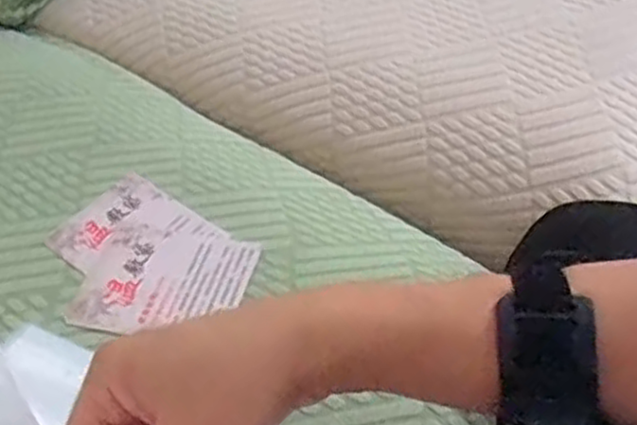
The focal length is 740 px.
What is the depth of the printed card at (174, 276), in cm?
44.9
